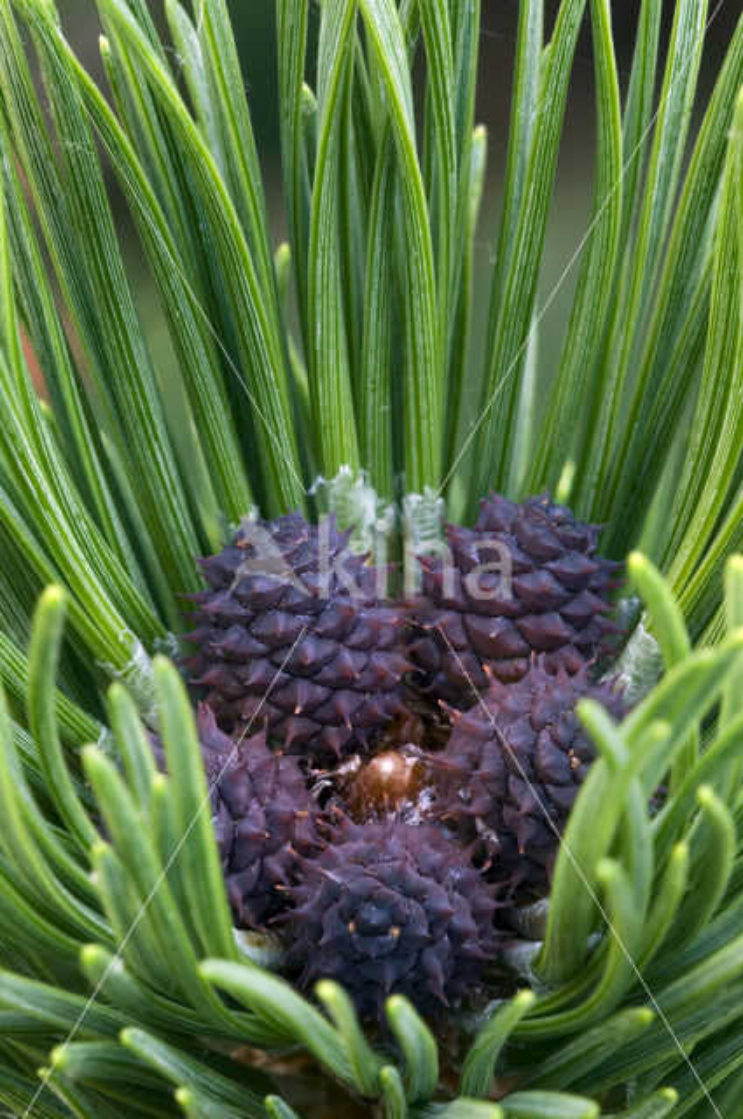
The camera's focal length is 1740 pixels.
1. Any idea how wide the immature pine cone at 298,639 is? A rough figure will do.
~16 mm
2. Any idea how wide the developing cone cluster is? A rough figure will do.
~41 mm
